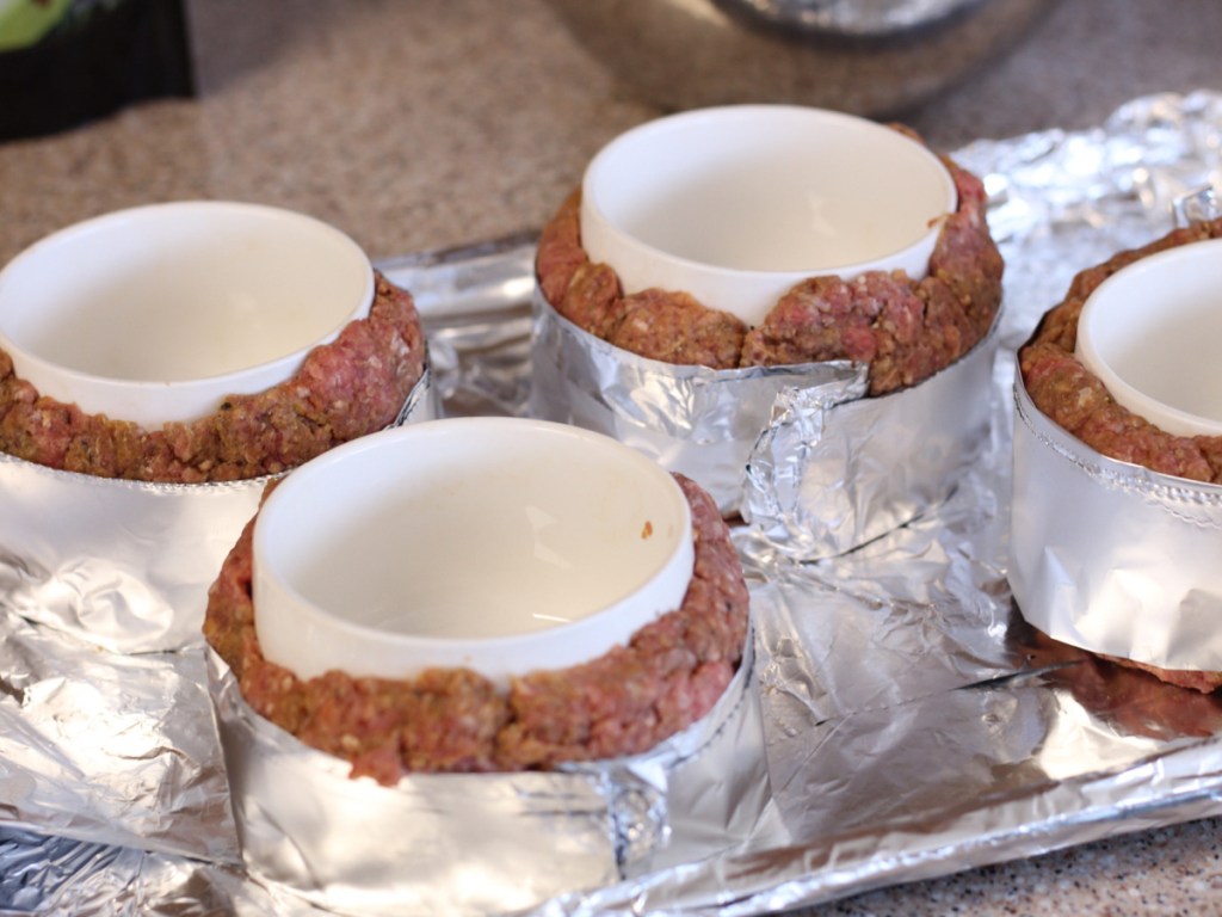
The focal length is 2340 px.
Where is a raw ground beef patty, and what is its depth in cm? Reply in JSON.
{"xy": [530, 703], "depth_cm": 45.0}
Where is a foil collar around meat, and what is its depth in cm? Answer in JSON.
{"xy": [776, 431], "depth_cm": 55.2}
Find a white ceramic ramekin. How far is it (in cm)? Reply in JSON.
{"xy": [467, 553], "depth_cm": 52.7}
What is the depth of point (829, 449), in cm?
56.3
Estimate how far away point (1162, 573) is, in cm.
51.2
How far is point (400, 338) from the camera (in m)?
0.56
